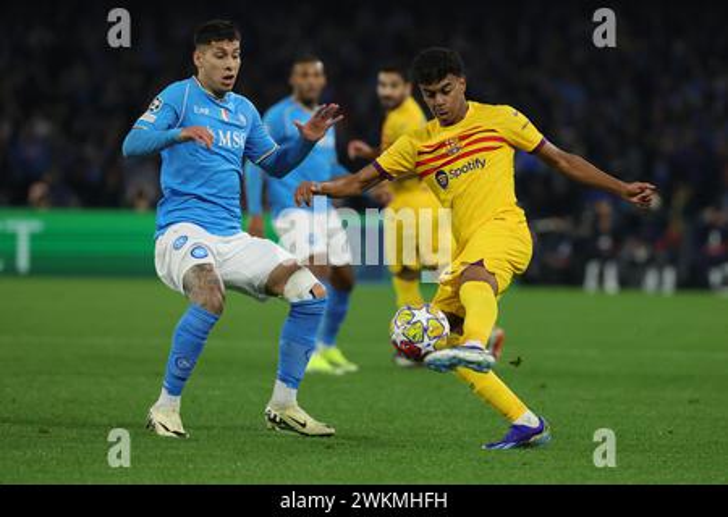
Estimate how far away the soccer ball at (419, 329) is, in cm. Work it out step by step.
Endpoints: (389, 332), (450, 332)
Actual size ≈ 31.3 cm
Size in the image = 450 - 389 = 61 px
Focal length ≈ 2970 px
Depth = focal length · actual size / size in the image = 2970 · 31.3 / 61 = 1524.0 cm
